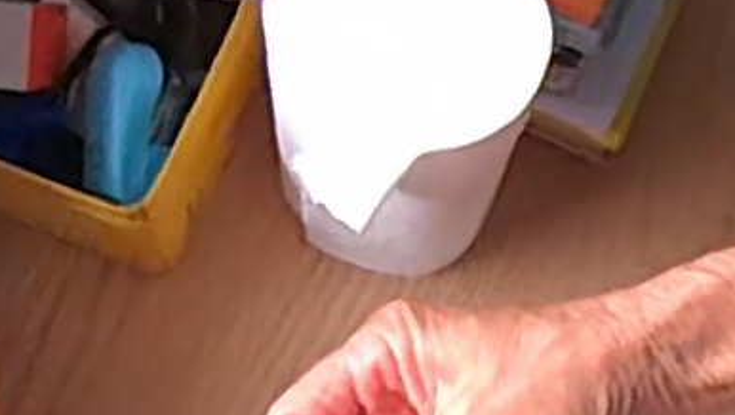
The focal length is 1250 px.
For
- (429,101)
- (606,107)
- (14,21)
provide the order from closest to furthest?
(429,101), (14,21), (606,107)

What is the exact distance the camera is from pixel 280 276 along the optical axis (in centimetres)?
48.7

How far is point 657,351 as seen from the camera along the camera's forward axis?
0.356 meters

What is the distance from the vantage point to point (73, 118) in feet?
1.475

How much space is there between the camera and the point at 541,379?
347 millimetres

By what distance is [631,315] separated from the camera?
14.13 inches

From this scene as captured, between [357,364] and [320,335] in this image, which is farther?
[320,335]

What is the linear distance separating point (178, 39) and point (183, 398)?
137 millimetres

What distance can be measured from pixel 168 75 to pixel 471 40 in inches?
4.94

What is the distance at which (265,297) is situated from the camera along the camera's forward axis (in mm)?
485

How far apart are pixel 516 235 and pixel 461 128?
147 mm

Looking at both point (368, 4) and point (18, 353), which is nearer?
point (368, 4)

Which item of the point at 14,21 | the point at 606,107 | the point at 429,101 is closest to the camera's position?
the point at 429,101

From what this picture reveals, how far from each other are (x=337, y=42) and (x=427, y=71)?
2.9 centimetres

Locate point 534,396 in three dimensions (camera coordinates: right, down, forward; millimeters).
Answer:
(45, 51, 345)

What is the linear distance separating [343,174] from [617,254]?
0.169 m

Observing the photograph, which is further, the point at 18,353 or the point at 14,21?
the point at 18,353

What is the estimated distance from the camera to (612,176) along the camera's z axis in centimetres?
51.0

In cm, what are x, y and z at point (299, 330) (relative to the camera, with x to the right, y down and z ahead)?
(-2.6, 4.6, 48.3)

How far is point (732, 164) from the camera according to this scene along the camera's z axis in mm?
518

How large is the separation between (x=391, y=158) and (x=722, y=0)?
230mm

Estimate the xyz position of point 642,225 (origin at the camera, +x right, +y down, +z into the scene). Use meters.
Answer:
(0.111, 0.007, 0.508)

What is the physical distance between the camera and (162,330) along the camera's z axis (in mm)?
482
